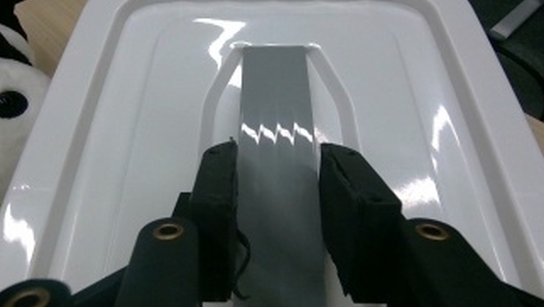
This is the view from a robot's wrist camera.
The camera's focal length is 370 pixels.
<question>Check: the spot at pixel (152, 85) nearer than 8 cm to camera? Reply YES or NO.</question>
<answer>NO</answer>
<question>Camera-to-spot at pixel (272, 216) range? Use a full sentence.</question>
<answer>In camera coordinates, the spot at pixel (272, 216) has a depth of 11.0 cm.</answer>
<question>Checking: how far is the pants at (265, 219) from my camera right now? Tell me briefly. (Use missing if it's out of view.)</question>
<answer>missing</answer>
